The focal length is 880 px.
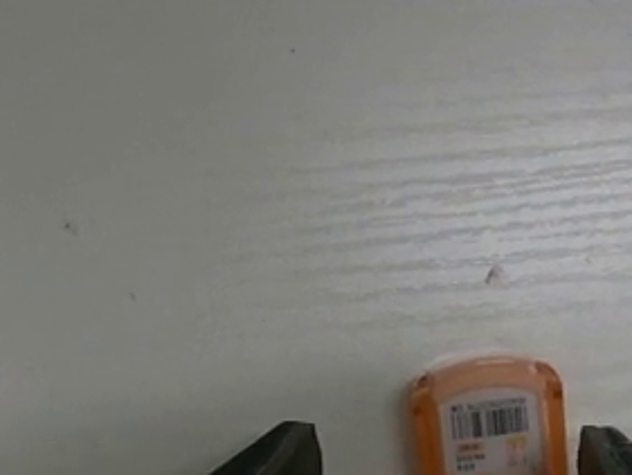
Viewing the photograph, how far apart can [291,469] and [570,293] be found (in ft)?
0.207

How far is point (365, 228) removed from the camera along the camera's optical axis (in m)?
0.161

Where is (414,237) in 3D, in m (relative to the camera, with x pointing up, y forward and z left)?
(0.000, 0.160, -0.018)

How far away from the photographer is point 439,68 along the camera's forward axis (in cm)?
16.3

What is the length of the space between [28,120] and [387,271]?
6.7cm

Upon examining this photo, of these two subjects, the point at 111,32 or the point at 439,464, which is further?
the point at 111,32

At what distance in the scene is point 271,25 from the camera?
166mm

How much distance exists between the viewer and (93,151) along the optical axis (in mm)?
165

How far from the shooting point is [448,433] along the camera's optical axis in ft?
0.471

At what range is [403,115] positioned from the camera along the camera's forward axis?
6.40 inches

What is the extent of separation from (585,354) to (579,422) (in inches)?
0.49

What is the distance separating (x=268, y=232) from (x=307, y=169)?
0.043 ft

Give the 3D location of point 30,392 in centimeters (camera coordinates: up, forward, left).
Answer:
(-2.7, 16.1, 4.9)

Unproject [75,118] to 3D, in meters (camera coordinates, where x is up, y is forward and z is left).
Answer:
(0.020, 0.166, 0.041)

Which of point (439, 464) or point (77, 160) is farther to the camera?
point (77, 160)

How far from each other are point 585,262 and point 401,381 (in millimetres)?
40

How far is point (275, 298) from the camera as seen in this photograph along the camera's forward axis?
0.160m

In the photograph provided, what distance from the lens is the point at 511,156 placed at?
16.0cm

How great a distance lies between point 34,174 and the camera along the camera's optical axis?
0.165 metres
